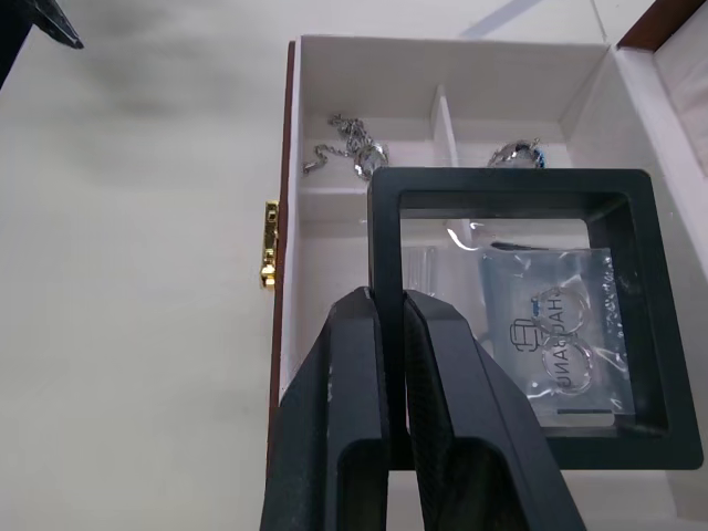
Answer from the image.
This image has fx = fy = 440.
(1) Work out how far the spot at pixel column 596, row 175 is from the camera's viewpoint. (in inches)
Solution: Around 4.1in
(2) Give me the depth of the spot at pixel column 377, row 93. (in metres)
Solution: Around 0.236m
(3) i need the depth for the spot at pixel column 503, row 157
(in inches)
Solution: Around 9.4in
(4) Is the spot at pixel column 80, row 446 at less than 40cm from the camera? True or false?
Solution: True
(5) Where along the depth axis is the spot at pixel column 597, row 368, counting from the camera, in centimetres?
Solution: Around 10.1cm
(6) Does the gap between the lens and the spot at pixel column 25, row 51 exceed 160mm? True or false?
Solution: True
